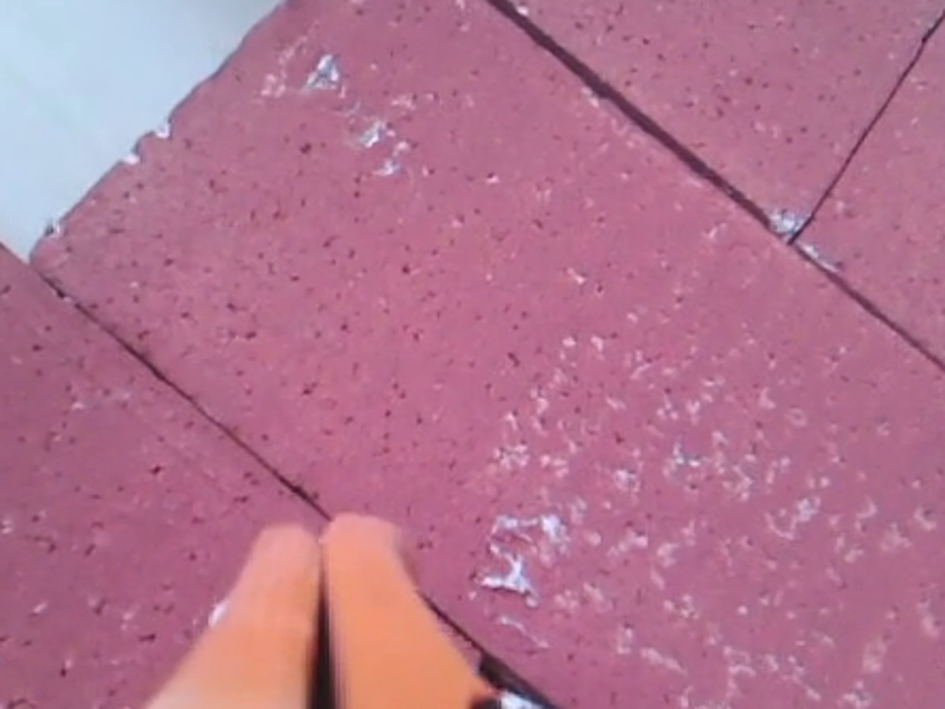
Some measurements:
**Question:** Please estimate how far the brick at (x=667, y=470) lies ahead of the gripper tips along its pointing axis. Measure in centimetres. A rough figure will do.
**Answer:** 10 centimetres

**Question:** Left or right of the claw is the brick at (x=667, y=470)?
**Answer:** right

